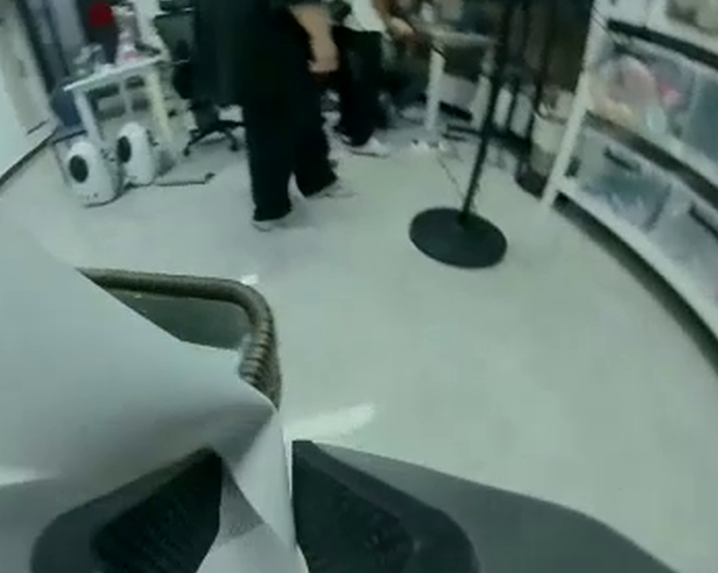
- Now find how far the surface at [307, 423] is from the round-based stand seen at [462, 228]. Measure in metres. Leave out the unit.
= 1.1
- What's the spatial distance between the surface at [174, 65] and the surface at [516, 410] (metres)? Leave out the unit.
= 2.6
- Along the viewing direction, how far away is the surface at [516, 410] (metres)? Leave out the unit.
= 0.9
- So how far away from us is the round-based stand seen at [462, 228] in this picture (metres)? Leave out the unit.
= 1.4
